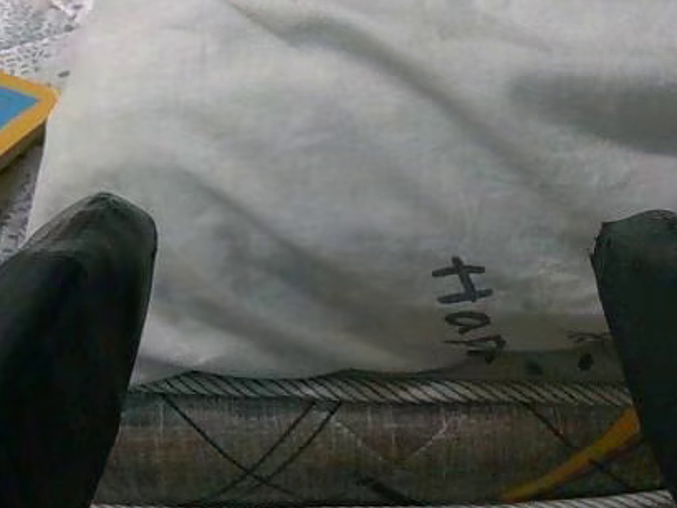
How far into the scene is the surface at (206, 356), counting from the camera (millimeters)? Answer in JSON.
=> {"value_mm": 253}
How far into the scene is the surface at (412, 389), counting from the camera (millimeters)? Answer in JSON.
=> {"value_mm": 273}
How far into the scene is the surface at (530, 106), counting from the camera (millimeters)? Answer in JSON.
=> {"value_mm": 191}
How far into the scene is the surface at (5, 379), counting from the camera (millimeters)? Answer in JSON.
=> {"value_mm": 60}
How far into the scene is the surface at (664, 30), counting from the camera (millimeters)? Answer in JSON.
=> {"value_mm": 188}
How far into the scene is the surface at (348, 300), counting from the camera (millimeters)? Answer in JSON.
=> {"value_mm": 234}
